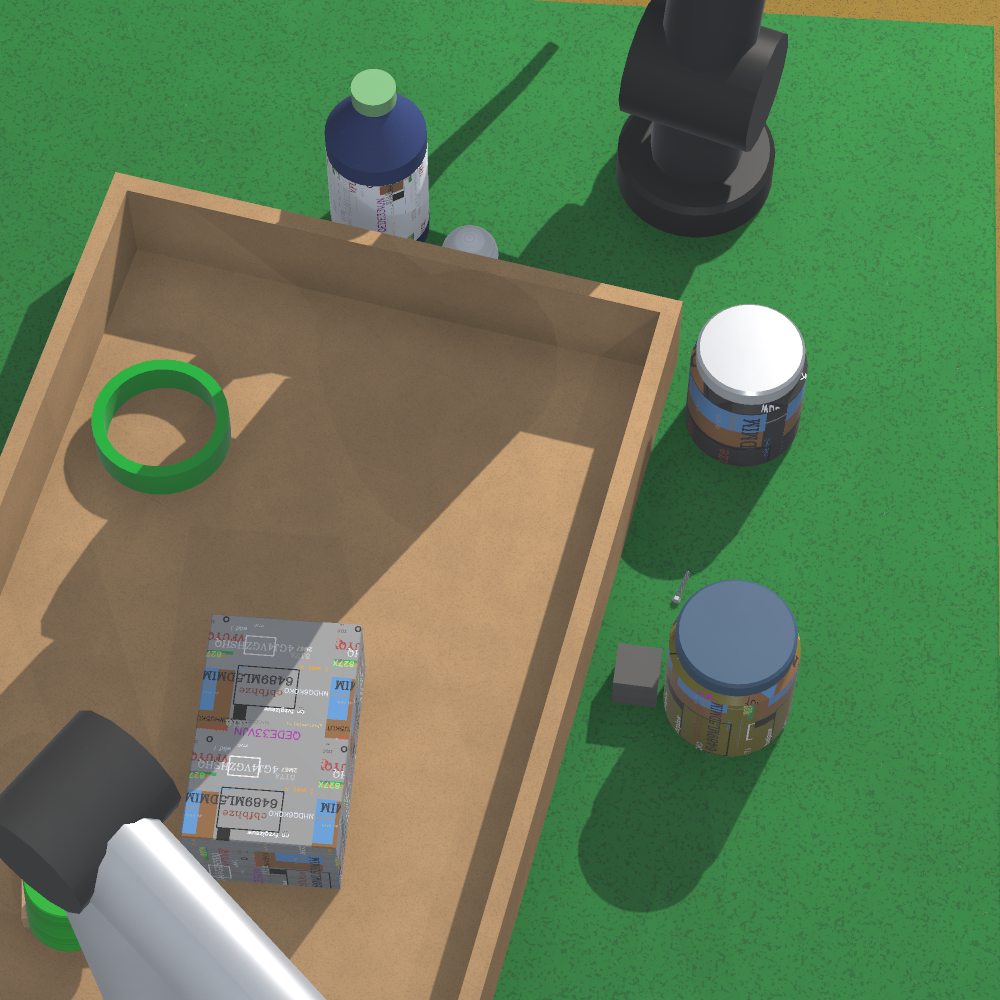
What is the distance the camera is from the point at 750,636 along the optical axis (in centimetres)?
198.8

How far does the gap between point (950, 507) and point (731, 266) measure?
239 mm

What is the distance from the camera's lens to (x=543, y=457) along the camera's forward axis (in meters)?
2.164

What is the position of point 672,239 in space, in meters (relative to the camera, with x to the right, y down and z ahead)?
(0.122, -0.184, 2.255)

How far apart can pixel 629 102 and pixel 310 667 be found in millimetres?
454

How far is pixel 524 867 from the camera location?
1978 millimetres

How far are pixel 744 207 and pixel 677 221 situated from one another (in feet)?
0.157

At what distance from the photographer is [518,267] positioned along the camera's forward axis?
215.3 cm

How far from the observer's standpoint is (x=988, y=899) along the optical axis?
79.12 inches

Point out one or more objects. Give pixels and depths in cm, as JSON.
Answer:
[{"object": "box", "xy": [275, 750], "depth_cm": 198.5}]

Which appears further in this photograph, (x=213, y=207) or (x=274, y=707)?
(x=213, y=207)

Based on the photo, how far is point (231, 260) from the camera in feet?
7.302

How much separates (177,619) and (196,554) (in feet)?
0.163

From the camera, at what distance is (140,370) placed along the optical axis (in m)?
2.169

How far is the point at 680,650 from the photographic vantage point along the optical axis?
1985 millimetres

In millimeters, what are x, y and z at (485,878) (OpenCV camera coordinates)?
(-9, 238, 2013)

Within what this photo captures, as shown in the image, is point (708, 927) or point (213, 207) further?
point (213, 207)
